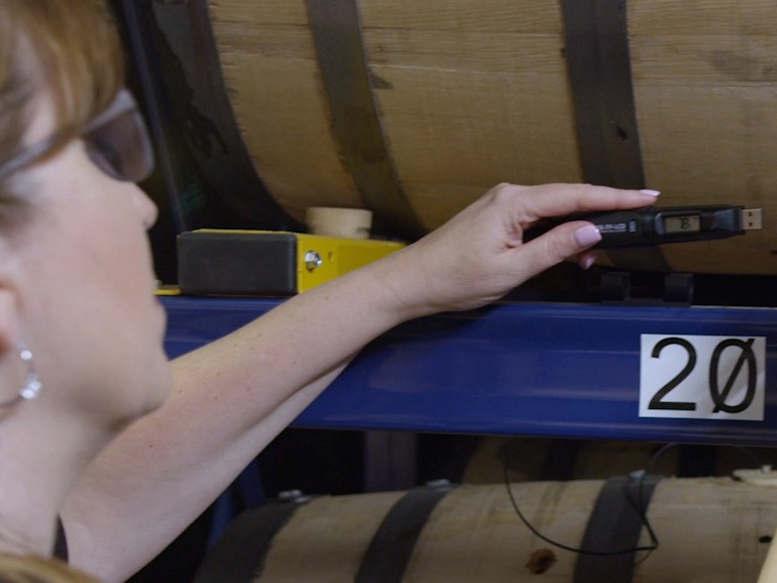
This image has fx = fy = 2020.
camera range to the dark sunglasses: 1.1m.
